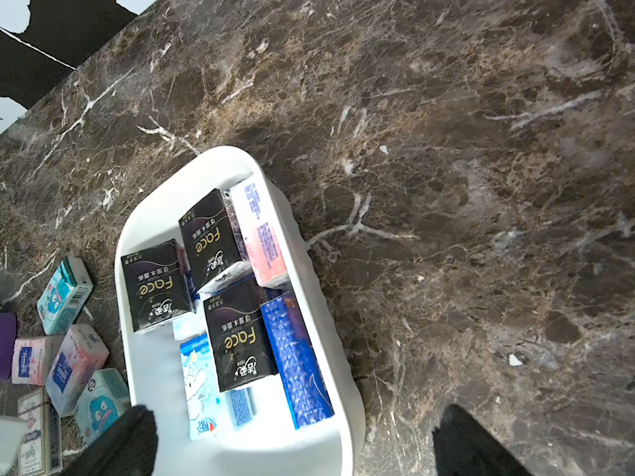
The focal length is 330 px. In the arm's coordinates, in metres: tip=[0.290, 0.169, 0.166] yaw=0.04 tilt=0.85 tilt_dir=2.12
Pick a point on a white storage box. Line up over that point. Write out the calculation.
White storage box: at (277, 470)
Spot straight below the gripper: (406, 362)
Error right in the image: about -0.102 m
Error up in the image: about -0.079 m
Image right, in the arm's axes = (cos(yaw), sin(yaw)) = (cos(0.04), sin(0.04)) = (0.999, 0.040)
Image up, in the arm's axes = (-sin(yaw), cos(yaw)) = (-0.040, 0.999)
Move = error right * image right + error up * image up = -0.102 * (0.999, 0.040) + (-0.079) * (-0.040, 0.999) = (-0.099, -0.083) m
Target = tip + move = (0.290, 0.169) + (-0.099, -0.083) = (0.191, 0.086) m
Distance to move = sqrt((-0.099)^2 + (-0.083)^2) = 0.129 m
Already lined up (within 0.02 m)? 0.129 >= 0.02, so no
